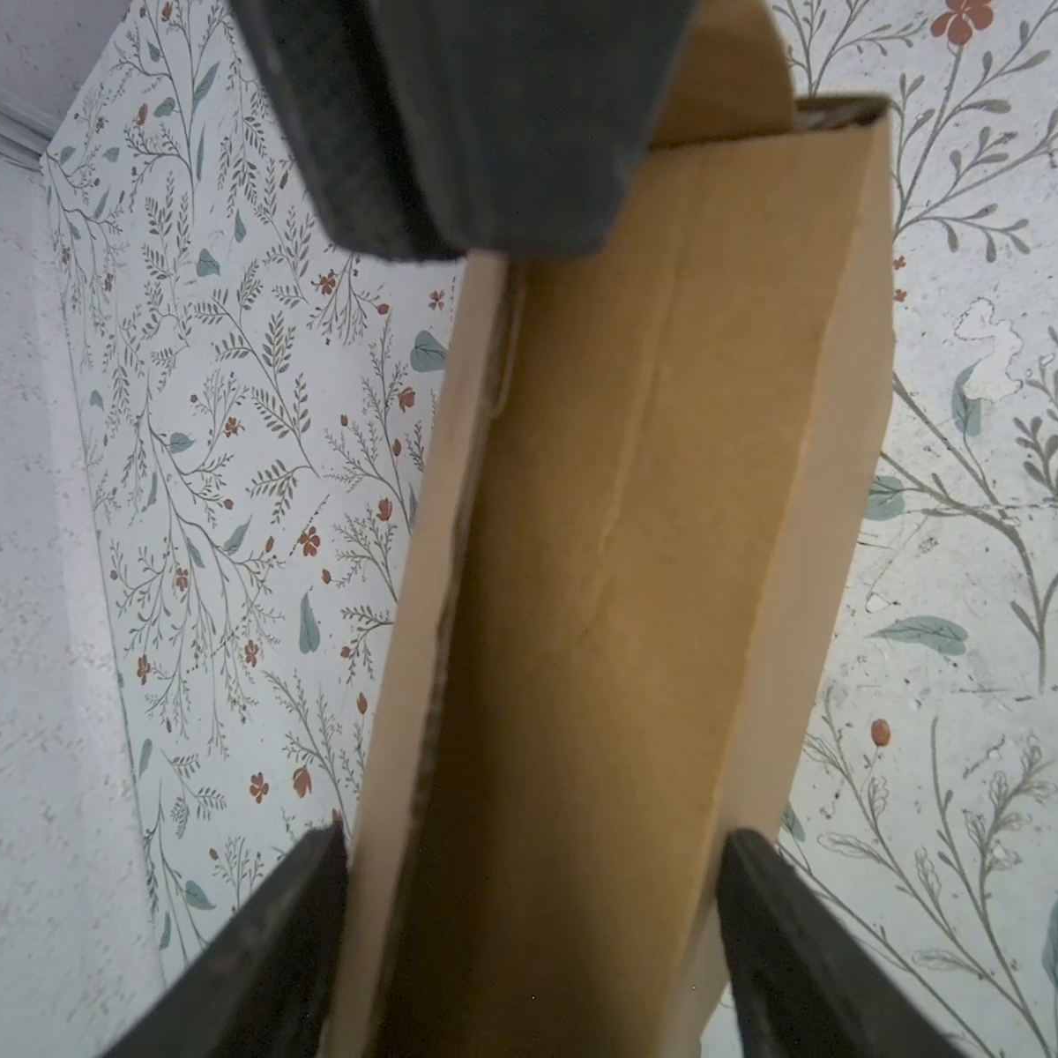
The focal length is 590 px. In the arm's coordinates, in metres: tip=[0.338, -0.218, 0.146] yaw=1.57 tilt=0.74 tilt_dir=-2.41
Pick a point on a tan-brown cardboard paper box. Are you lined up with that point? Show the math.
Tan-brown cardboard paper box: pixel (661, 420)
Going straight down, the gripper lands at: (743, 689)
Offset right in the picture ≈ 0.025 m, after correcting for the viewing angle (in raw pixels, the point is left of the landing spot)
Offset up in the picture ≈ 0.062 m
Picture right, in the arm's axes = (cos(yaw), sin(yaw)) = (cos(1.57), sin(1.57)) = (0.001, 1.000)
Picture up, in the arm's axes = (-sin(yaw), cos(yaw)) = (-1.000, 0.001)
Move = offset right * picture right + offset up * picture up = 0.025 * (0.001, 1.000) + 0.062 * (-1.000, 0.001) = (-0.062, 0.025) m
Goal = tip + move = (0.338, -0.218) + (-0.062, 0.025) = (0.276, -0.193) m
Distance to move = sqrt((-0.062)^2 + 0.025^2) = 0.067 m
Lined up (within 0.02 m)? 0.067 >= 0.02, so no
